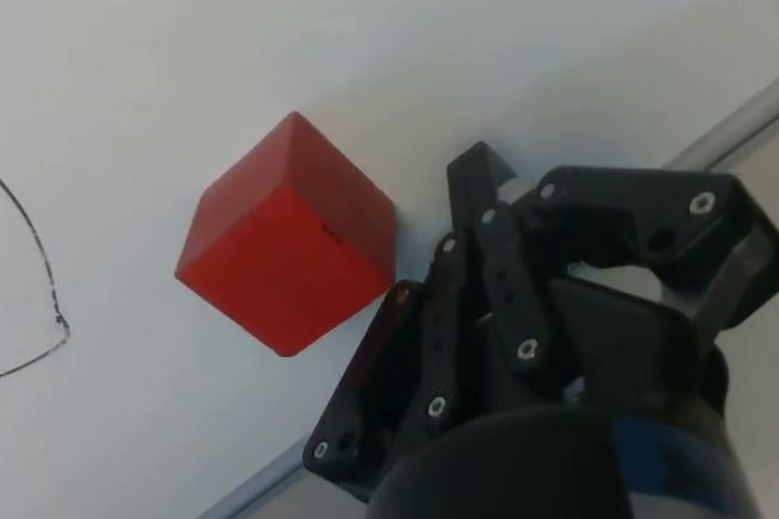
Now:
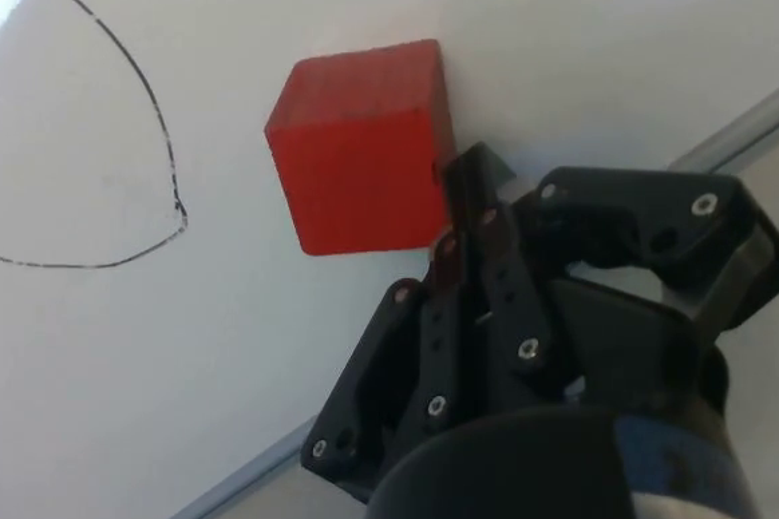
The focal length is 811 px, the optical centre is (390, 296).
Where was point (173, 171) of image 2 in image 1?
[52, 288]
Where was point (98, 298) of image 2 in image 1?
out of view
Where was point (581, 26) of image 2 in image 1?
[433, 155]
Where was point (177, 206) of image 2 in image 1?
[58, 320]
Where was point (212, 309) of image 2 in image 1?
[99, 413]
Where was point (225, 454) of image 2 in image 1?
out of view
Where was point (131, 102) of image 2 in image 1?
[8, 226]
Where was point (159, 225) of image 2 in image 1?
[41, 338]
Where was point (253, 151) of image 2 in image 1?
[133, 267]
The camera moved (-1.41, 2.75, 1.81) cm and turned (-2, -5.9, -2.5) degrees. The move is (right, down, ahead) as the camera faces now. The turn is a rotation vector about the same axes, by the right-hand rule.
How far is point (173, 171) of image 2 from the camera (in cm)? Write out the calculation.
Match in image 1: (52, 288)
Lens distortion: small
Without the rotation = (52, 288) rotated by (2, 5.9, 2.5) degrees = (147, 248)
Disparity in y = 248 - 171 = 77 px
Pixels from centre = 248 - 296 = -48 px
Depth = (focal length * move down - pixels from centre * move ahead) / disparity = (811 * 2.75 - (-48) * 1.81) / 77 = (2230.25 - (-86.88)) / 77 = 2317.13 / 77 = 30.1 cm
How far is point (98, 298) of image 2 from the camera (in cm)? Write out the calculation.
Match in image 1: out of view, so can't triangulate
Estimated depth: about 35.5 cm
